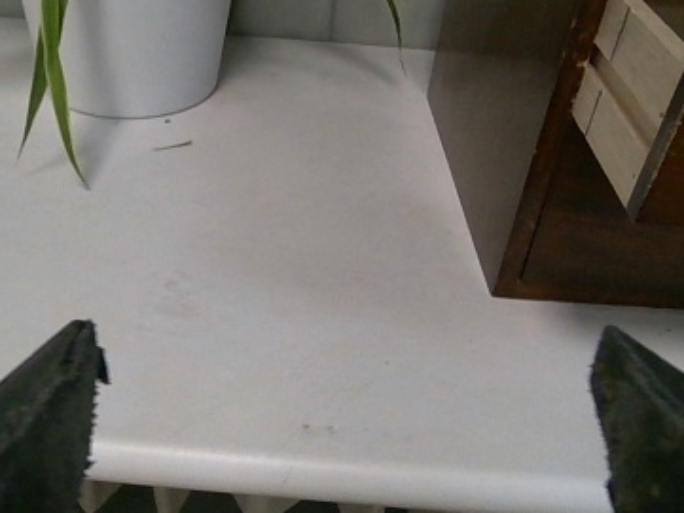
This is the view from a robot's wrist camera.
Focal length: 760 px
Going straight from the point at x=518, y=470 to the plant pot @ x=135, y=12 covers 36.1 cm.
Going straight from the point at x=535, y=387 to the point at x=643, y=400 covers 29.5 cm.
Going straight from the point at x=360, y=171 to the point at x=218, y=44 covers 15.6 cm.
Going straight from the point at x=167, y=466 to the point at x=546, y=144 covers 22.6 cm.
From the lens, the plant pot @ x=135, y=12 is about 48.3 cm away.
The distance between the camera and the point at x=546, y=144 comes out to 36.6 cm.
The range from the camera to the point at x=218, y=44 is 56.8 cm.
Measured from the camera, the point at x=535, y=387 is 37.6 cm away.
